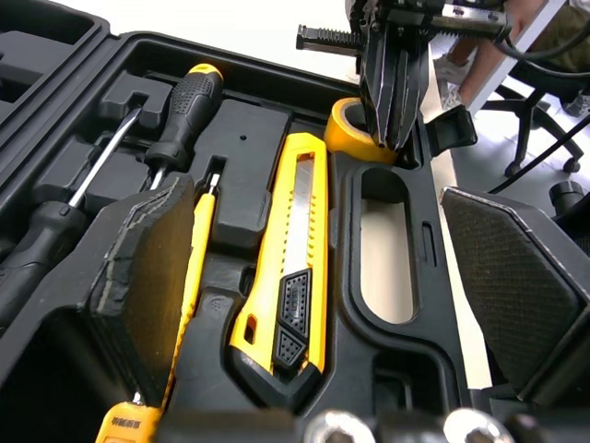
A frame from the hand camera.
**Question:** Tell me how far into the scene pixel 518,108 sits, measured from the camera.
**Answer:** 51.8 inches

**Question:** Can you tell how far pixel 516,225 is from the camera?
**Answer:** 2.7 inches

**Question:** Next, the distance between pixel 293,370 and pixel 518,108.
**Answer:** 59.7 inches

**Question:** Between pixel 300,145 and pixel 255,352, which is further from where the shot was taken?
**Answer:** pixel 300,145

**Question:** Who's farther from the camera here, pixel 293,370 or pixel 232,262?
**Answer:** pixel 232,262

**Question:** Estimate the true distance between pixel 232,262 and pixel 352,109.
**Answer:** 4.6 inches

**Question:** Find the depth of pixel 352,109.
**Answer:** 8.3 inches

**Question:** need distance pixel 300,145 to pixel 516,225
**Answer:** 5.4 inches

